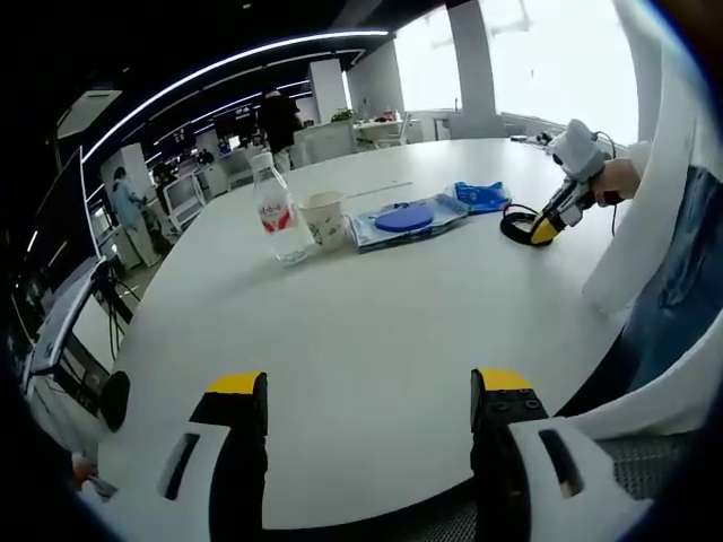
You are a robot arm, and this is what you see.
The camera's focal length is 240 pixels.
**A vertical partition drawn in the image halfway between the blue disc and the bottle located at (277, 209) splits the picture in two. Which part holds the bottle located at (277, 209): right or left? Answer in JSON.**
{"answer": "left"}

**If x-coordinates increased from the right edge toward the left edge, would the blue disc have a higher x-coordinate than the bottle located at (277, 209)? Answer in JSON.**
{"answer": "no"}

